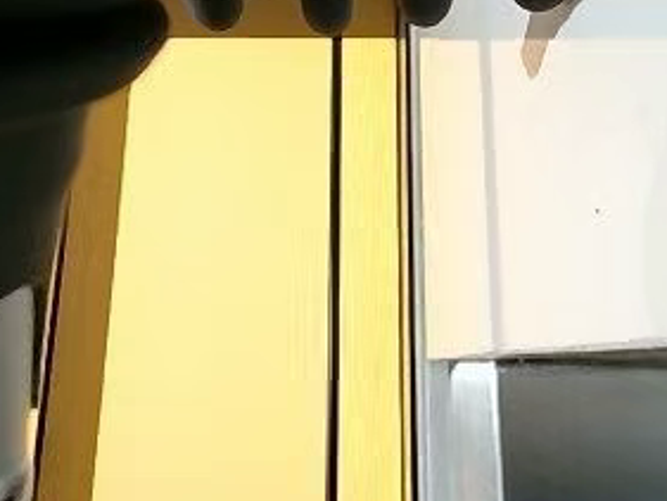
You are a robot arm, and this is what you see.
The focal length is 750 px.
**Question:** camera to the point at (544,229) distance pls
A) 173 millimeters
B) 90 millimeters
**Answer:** A

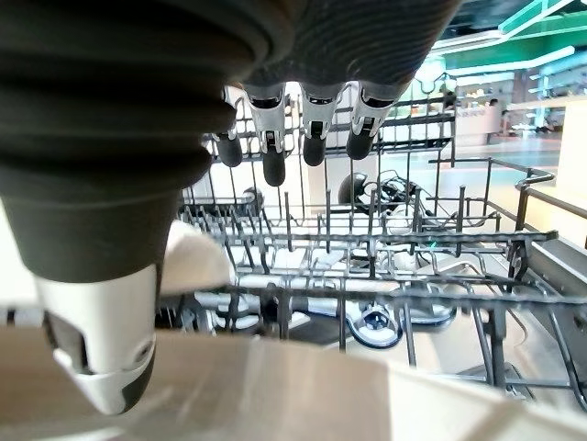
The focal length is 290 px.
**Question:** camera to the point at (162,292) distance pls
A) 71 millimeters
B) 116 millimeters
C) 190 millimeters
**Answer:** B

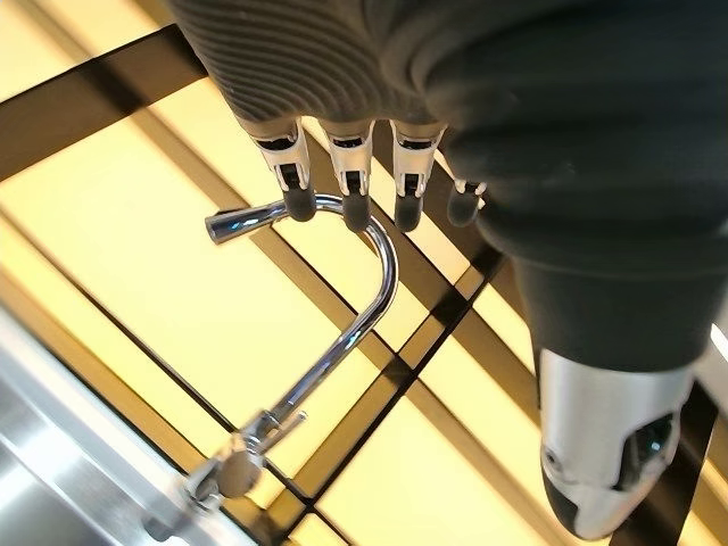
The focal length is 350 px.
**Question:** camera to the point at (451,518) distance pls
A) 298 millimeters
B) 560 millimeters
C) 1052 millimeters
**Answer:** B

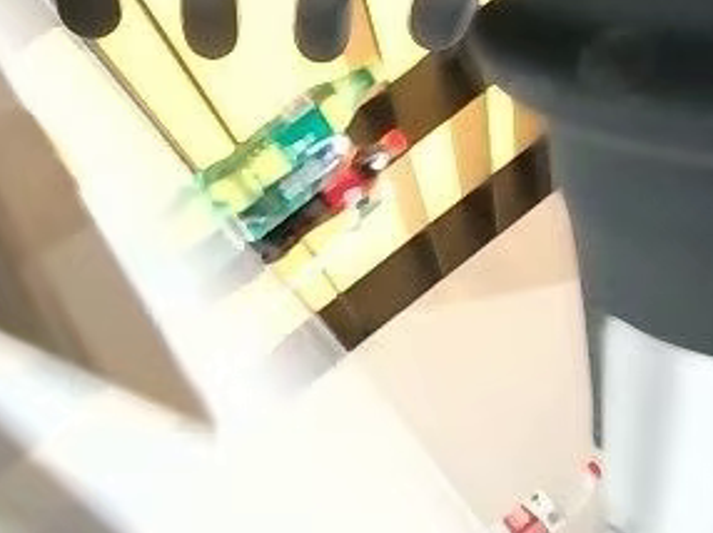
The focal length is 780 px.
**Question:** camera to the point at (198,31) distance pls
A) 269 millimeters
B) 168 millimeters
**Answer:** B

